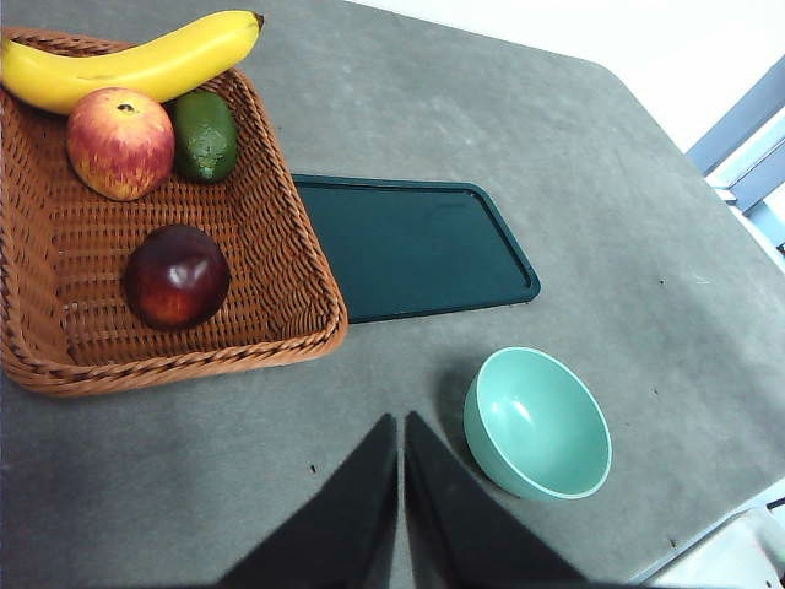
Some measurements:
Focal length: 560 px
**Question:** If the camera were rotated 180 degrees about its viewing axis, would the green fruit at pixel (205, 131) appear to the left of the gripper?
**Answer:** no

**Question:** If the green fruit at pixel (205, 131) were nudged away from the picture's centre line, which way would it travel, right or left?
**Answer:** left

